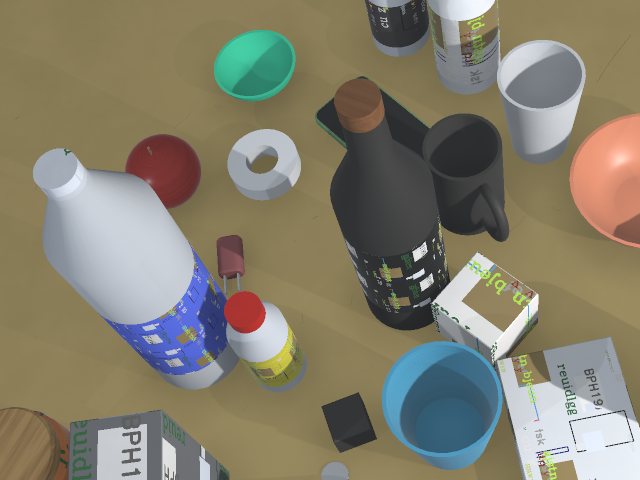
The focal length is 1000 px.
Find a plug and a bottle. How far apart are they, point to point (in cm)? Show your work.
Plug: at (230, 259), depth ≈ 91.9 cm
Bottle: at (264, 342), depth ≈ 78.5 cm
Difference in the image plane ≈ 7.3 cm
Depth difference = 91.9 − 78.5 = 13.4 cm
Straight-line distance = √(difference in the image plane² + depth difference²) = √(7.3² + 13.4²) = 15.3 cm
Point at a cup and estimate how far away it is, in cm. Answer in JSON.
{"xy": [540, 87], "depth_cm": 90.7}
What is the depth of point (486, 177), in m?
0.824
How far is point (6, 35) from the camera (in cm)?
112.2
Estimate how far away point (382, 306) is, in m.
0.839
